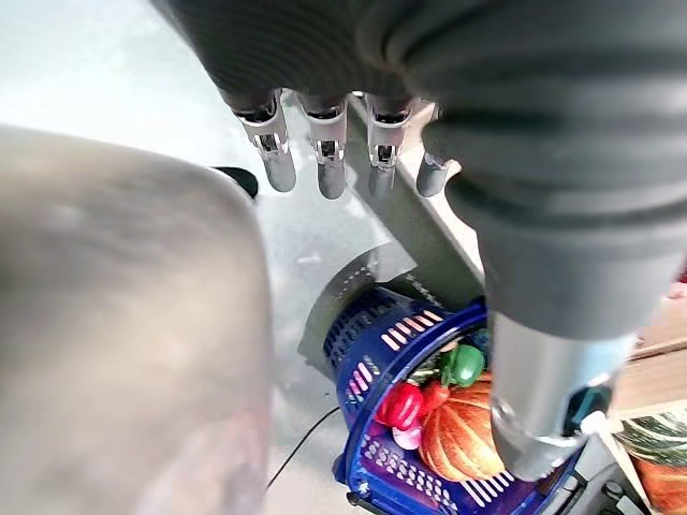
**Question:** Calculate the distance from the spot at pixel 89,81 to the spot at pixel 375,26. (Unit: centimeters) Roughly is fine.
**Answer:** 63

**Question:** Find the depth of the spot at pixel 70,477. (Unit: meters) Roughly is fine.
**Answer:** 0.11

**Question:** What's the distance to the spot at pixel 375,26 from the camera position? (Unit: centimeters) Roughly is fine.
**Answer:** 9

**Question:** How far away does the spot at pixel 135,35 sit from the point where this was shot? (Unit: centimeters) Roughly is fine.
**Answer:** 51

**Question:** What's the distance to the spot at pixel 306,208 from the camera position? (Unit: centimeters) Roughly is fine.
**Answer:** 64

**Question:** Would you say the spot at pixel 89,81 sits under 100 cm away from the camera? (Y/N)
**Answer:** Y

